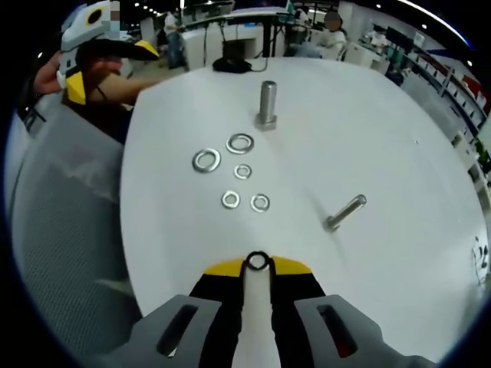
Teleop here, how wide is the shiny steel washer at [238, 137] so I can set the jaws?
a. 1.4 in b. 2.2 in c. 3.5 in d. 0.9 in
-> a
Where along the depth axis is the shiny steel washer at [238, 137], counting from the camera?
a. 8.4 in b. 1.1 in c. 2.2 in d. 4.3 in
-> a
